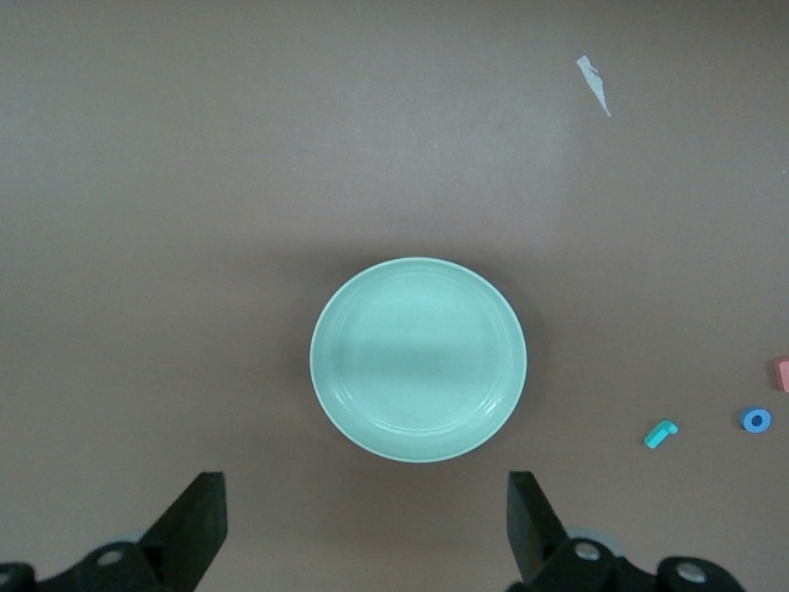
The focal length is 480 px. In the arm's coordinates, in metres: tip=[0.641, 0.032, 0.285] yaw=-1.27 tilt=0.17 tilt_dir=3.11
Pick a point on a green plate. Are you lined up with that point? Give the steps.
Green plate: at (417, 352)
Going straight down, the gripper lands at: (404, 292)
Offset right in the image ≈ 0.012 m
Offset up in the image ≈ -0.059 m
Image right, in the arm's axes = (cos(yaw), sin(yaw)) = (cos(-1.27), sin(-1.27)) = (0.296, -0.955)
Image up, in the arm's axes = (-sin(yaw), cos(yaw)) = (0.955, 0.296)
Move = offset right * image right + offset up * image up = 0.012 * (0.296, -0.955) + (-0.059) * (0.955, 0.296) = (-0.053, -0.029) m
Target = tip + move = (0.641, 0.032) + (-0.053, -0.029) = (0.588, 0.003) m
Length of the move = sqrt((-0.053)^2 + (-0.029)^2) = 0.060 m
Lined up (within 0.02 m)? 0.060 >= 0.02, so no
